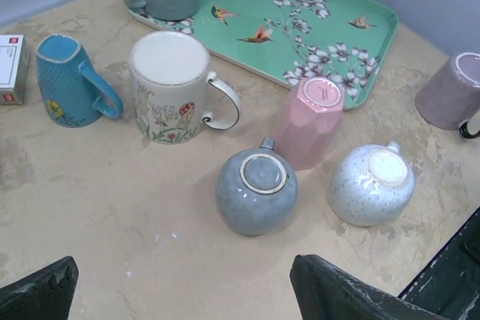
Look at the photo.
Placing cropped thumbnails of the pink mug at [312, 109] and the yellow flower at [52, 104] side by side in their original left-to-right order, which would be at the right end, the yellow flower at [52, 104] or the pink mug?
the pink mug
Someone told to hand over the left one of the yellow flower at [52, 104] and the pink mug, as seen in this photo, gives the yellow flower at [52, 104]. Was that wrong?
no
